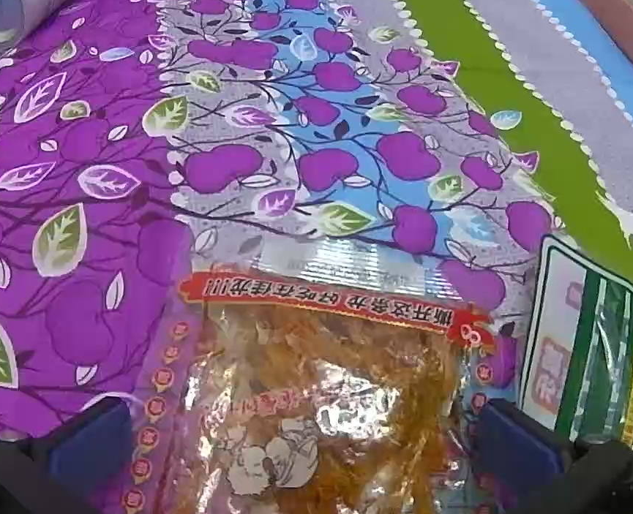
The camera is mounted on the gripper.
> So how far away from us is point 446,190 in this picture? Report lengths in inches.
Around 8.1 inches
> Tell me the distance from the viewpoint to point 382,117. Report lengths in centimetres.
Around 22.9 centimetres
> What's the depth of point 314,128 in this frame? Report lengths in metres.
Around 0.219 metres
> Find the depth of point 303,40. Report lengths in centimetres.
Around 26.0 centimetres
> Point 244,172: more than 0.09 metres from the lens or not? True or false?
True
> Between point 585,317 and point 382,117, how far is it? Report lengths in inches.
Around 4.6 inches
